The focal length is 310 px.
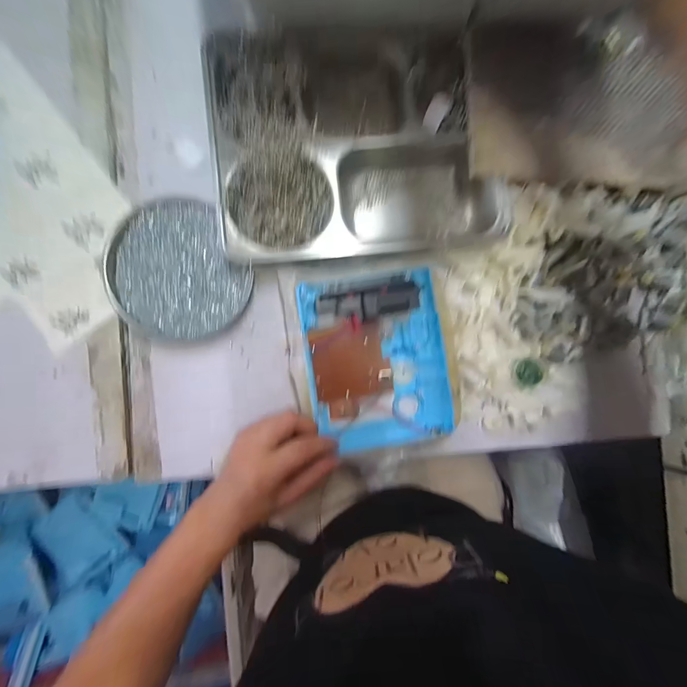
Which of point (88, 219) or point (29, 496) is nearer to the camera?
point (88, 219)

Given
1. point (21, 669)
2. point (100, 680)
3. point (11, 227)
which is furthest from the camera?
point (21, 669)

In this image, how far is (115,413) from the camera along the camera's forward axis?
1.021 ft

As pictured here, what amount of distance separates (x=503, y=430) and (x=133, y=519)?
2.259 feet

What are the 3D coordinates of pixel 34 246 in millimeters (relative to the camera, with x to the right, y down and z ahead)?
(-303, -95, 306)

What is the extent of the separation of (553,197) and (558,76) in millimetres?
124

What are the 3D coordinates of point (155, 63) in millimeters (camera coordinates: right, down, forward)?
(-196, -292, 325)

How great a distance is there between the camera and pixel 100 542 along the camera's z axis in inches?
24.99

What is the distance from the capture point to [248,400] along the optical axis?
33.2 centimetres

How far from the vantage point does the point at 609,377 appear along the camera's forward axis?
14.42 inches

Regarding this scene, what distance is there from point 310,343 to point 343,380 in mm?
48

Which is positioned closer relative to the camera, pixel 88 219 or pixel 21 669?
pixel 88 219

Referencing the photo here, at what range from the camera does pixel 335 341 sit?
0.991 feet

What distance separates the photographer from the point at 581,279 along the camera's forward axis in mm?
356

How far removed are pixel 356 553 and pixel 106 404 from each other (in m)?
0.27

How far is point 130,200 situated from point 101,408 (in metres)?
0.21

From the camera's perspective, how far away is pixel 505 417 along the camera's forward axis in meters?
0.35

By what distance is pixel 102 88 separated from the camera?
31.7 centimetres

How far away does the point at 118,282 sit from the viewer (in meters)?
0.30

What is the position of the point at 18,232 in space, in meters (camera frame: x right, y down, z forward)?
(-0.315, -0.107, 0.303)

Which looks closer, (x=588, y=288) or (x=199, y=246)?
(x=199, y=246)

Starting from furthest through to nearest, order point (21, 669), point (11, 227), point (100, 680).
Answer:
point (21, 669) > point (11, 227) > point (100, 680)

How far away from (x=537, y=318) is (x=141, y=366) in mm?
425
